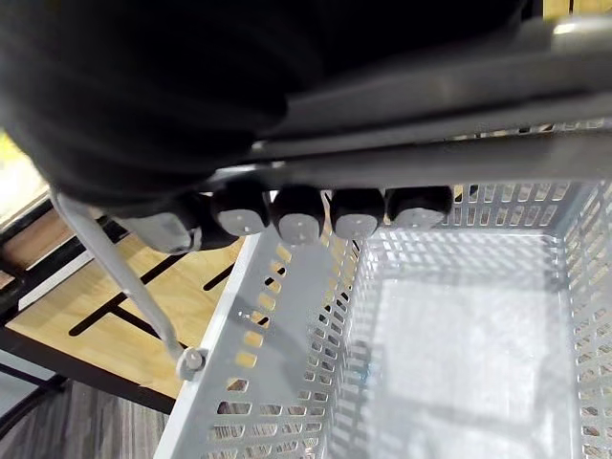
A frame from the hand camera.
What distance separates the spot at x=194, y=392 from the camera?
The camera is 0.147 m from the spot at x=194, y=392.
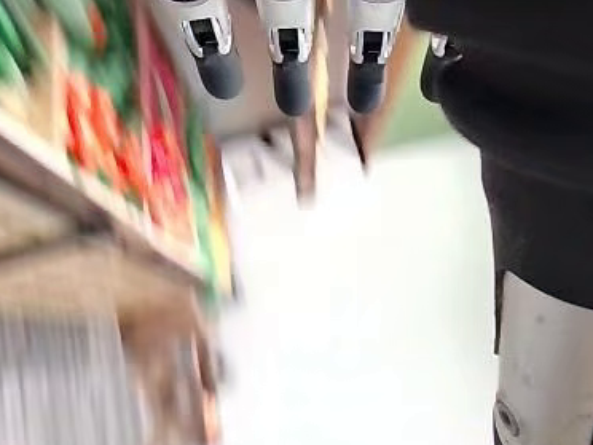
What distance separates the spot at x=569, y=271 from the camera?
The camera is 0.076 m from the spot at x=569, y=271.
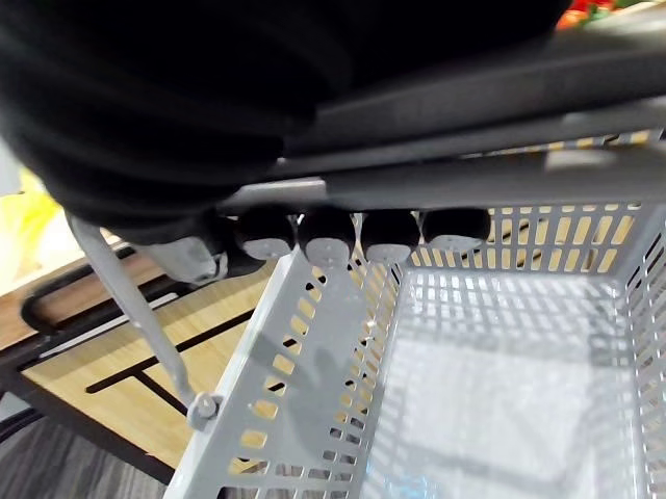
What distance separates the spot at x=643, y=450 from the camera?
The camera is 0.227 m from the spot at x=643, y=450.
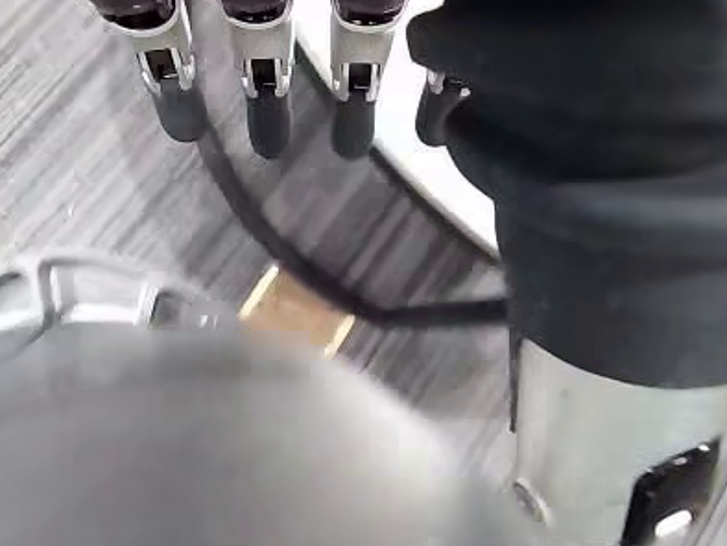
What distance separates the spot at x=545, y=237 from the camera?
The camera is 0.076 m from the spot at x=545, y=237.
